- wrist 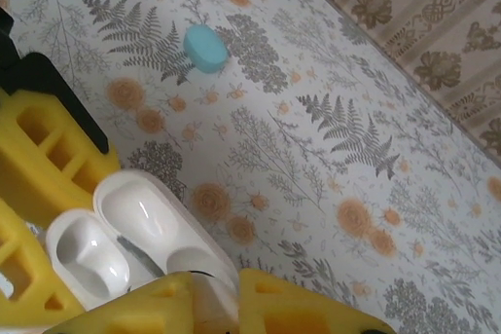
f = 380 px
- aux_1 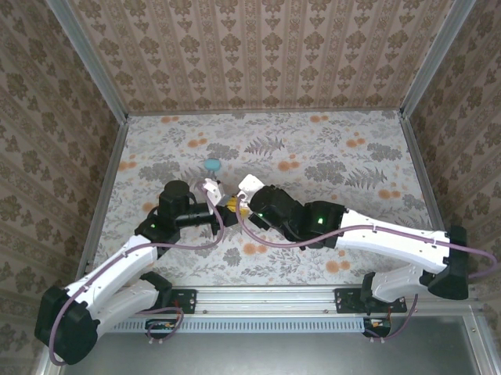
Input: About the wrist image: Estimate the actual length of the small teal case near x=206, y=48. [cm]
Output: 6.2
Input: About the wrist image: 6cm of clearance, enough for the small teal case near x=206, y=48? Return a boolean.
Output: True
